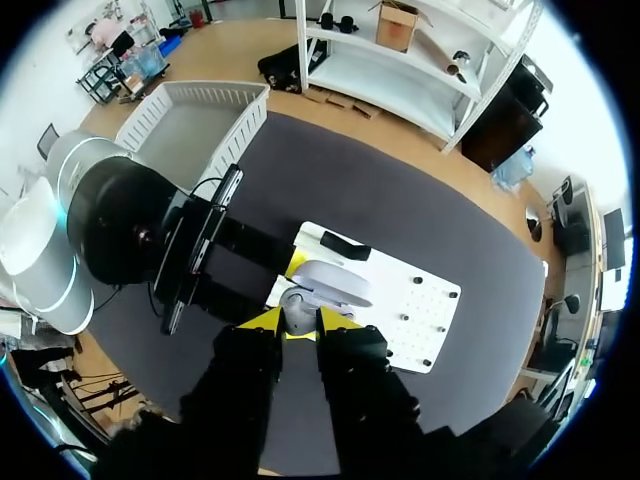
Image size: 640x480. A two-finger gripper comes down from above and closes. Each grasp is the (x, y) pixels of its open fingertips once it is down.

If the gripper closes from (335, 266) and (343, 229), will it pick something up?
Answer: Yes

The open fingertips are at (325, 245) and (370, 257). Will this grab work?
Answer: No

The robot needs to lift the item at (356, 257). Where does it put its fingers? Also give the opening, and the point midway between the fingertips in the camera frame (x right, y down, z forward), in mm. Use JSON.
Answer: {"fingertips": [[337, 262], [348, 235]], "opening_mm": 42, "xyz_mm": [50, 22, 298]}

